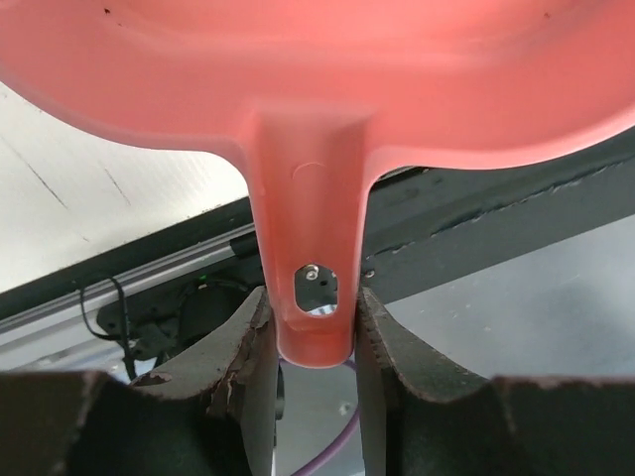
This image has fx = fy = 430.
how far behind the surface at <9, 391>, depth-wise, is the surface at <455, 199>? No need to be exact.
Approximately 323 mm.
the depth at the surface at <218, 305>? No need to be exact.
Approximately 347 mm.
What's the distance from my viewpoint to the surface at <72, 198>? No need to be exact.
Approximately 297 mm.
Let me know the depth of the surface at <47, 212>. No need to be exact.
Approximately 300 mm.
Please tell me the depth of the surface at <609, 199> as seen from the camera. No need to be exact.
Approximately 381 mm.
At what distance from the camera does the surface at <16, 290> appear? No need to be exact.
Approximately 336 mm.
